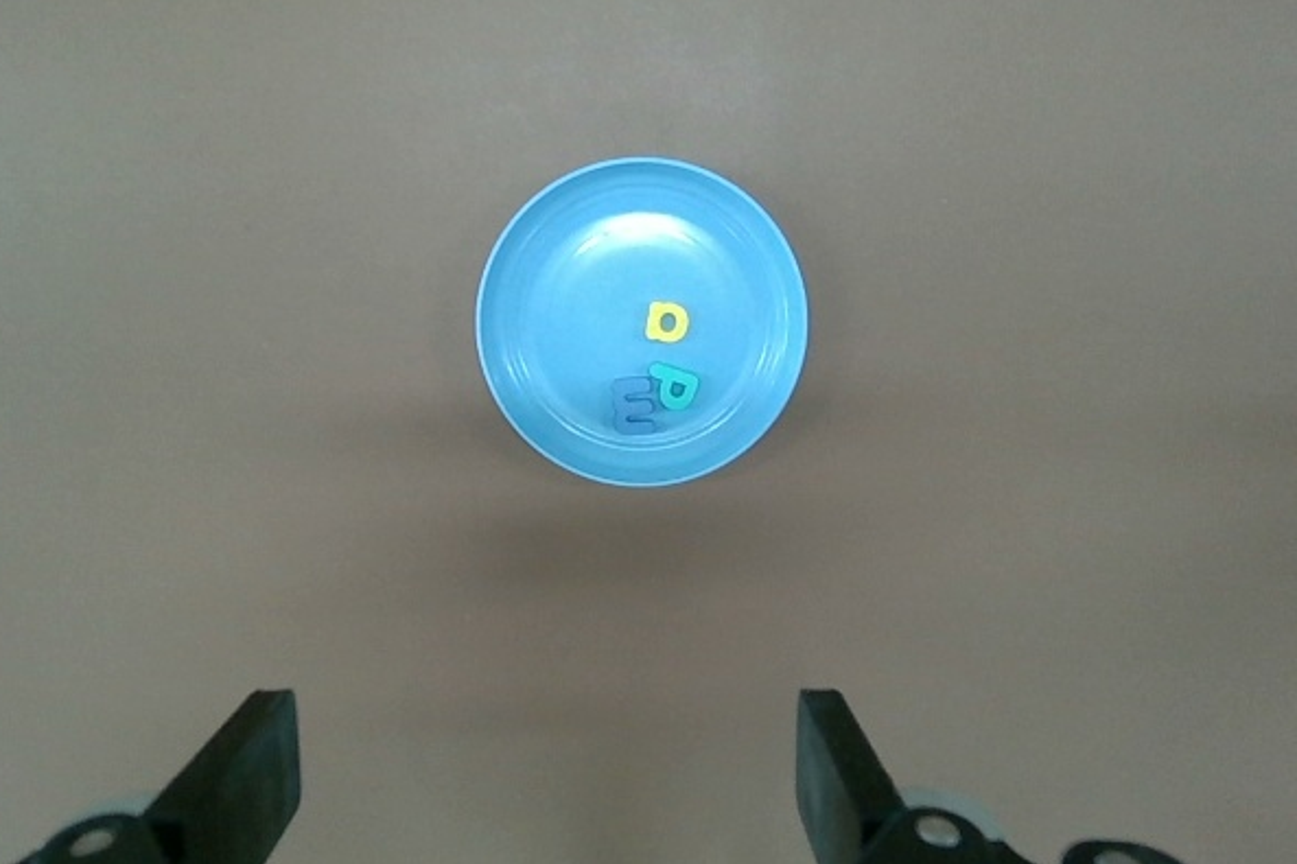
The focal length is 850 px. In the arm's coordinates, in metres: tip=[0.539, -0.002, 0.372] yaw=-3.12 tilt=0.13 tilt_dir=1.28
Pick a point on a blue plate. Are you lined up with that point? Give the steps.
Blue plate: at (574, 278)
Where the gripper would land: (611, 359)
Offset right in the picture ≈ -0.022 m
Offset up in the picture ≈ 0.050 m
Picture right, in the arm's axes = (cos(yaw), sin(yaw)) = (cos(-3.12), sin(-3.12)) = (-1.000, -0.022)
Picture up, in the arm's axes = (-sin(yaw), cos(yaw)) = (0.022, -1.000)
Move = offset right × picture right + offset up × picture up = -0.022 × (-1.000, -0.022) + 0.050 × (0.022, -1.000) = (0.023, -0.050) m
Goal = tip + move = (0.539, -0.002) + (0.023, -0.050) = (0.562, -0.052) m
Length of the move = √(0.023² + (-0.050)²) = 0.055 m
Lined up (within 0.02 m)? 0.055 ≥ 0.02, so no
